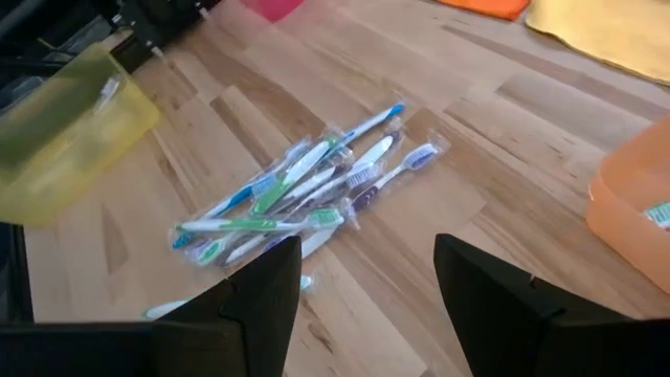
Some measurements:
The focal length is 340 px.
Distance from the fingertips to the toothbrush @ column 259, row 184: 27.1 cm.
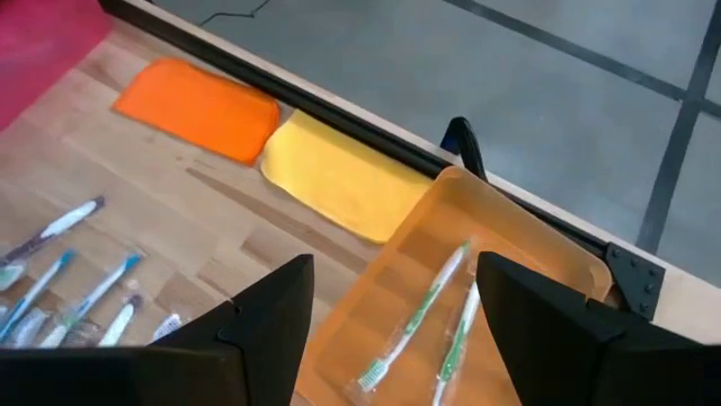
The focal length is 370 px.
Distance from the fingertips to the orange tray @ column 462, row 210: 31.1 cm.
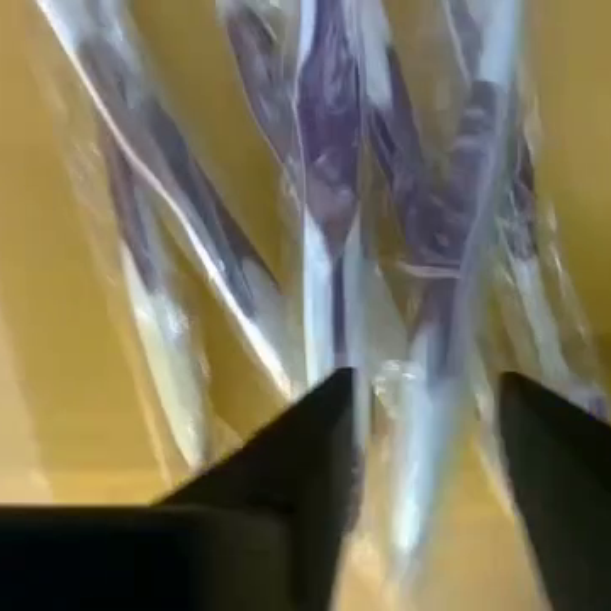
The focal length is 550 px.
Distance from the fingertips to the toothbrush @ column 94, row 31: 11.0 cm.
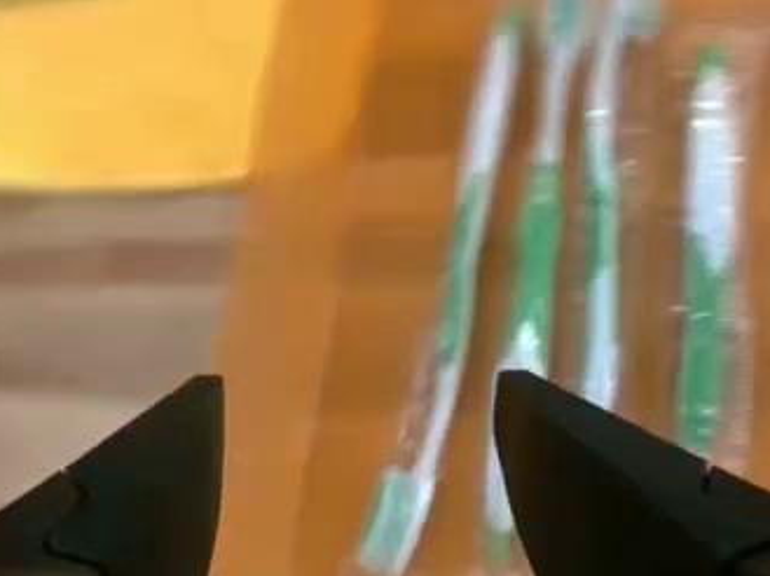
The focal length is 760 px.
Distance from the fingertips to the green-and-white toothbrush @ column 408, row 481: 13.8 cm.
